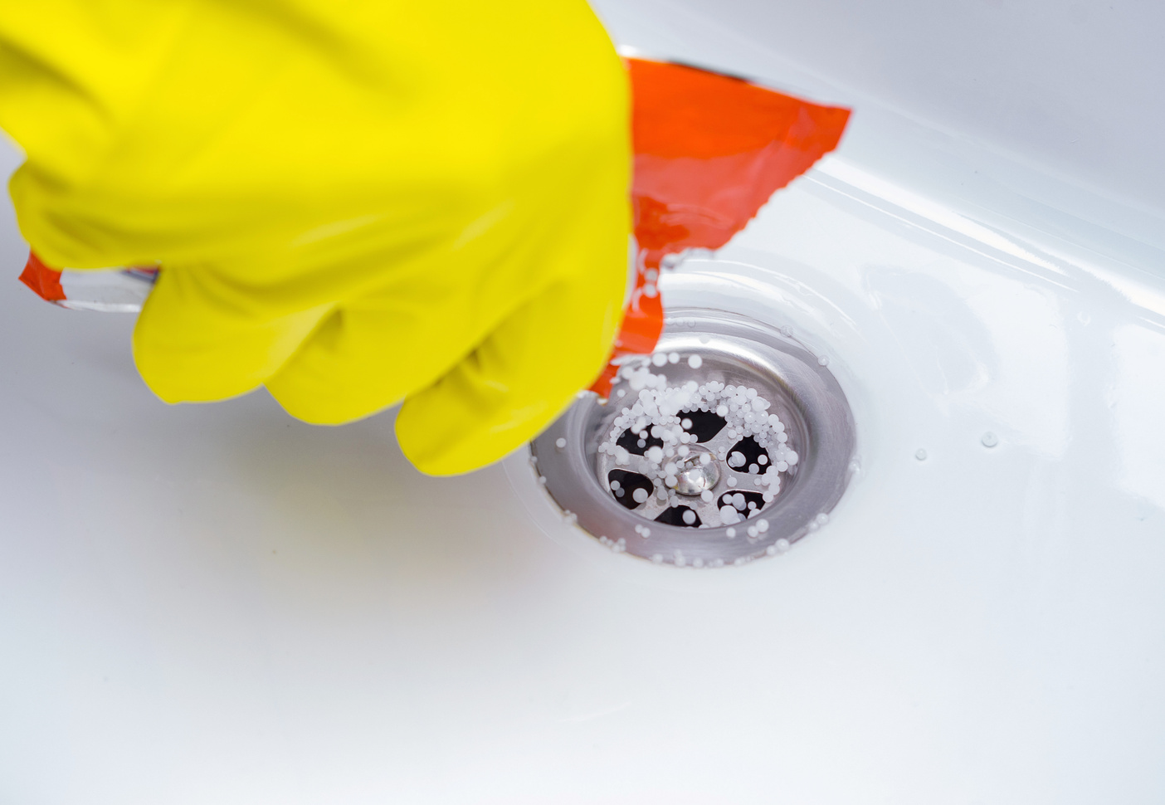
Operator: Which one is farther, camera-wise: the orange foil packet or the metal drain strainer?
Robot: metal drain strainer
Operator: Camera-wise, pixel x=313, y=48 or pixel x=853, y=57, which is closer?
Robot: pixel x=313, y=48
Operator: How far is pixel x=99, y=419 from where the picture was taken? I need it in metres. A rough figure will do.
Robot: 0.33
